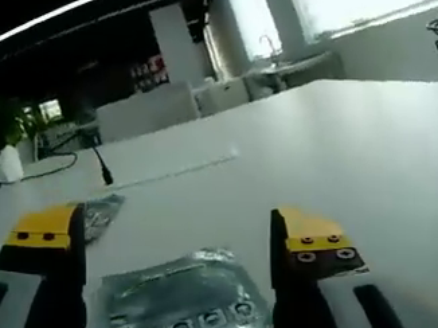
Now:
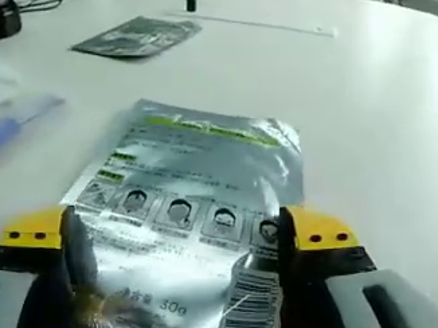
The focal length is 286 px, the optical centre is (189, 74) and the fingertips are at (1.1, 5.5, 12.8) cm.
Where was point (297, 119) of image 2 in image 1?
[226, 238]
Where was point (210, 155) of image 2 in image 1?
[177, 289]
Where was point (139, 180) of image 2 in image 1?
[142, 326]
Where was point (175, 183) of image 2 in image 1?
[166, 316]
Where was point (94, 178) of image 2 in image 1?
out of view
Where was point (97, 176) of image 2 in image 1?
out of view
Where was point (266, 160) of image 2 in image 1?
[216, 274]
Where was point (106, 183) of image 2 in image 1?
out of view
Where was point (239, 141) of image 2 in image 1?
[190, 273]
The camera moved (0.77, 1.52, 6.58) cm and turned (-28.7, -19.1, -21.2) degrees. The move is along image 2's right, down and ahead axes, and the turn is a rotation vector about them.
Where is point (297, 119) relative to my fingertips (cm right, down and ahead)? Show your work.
In image 1: (226, 238)
Lens distortion: too large to triangulate
Depth ≈ 20.4 cm
Right of the camera ≈ 8.2 cm
Down from the camera ≈ 3.4 cm
Offset = (right, down, depth) - fingertips = (8.2, 3.4, 20.4) - (1.1, 5.5, 12.8) = (7.1, -2.1, 7.6) cm
Would the fingertips close on that exact spot? no
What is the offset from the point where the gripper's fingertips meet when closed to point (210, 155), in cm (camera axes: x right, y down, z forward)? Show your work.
In image 1: (177, 289)
Lens distortion: too large to triangulate
Depth ≈ 15.7 cm
Right of the camera = (x - centre x) * depth / focal length = (210 - 189) * 15.7 / 286 = 1.2 cm
Down from the camera = (y - centre y) * depth / focal length = (155 - 74) * 15.7 / 286 = 4.4 cm
Offset = (right, down, depth) - fingertips = (1.2, 4.4, 15.7) - (1.1, 5.5, 12.8) = (0.1, -1.1, 2.9) cm
Would the fingertips close on that exact spot? no
